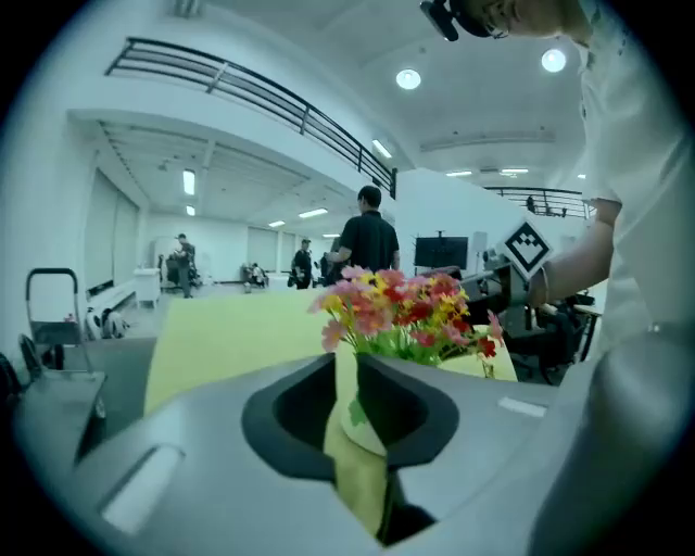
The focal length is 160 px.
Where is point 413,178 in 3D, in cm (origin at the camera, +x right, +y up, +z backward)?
(191.8, 280.2, -419.4)

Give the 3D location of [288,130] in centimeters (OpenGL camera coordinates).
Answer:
(-85.4, 208.8, -184.7)

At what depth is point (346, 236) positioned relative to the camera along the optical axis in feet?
3.77

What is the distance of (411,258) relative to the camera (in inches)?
162.76

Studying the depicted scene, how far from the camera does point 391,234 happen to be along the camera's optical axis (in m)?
1.27

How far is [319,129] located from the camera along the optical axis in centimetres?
240.9

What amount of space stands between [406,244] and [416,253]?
45.8 centimetres

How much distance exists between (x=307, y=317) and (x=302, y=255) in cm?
319.4

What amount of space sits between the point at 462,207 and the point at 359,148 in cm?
286.1

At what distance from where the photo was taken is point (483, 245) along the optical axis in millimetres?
2772

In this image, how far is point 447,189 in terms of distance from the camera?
3582 mm

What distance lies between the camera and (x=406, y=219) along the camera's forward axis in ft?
14.09

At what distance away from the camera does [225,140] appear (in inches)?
59.18

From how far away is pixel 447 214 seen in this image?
3570 mm

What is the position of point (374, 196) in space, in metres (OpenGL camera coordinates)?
(0.208, 0.611, -1.191)
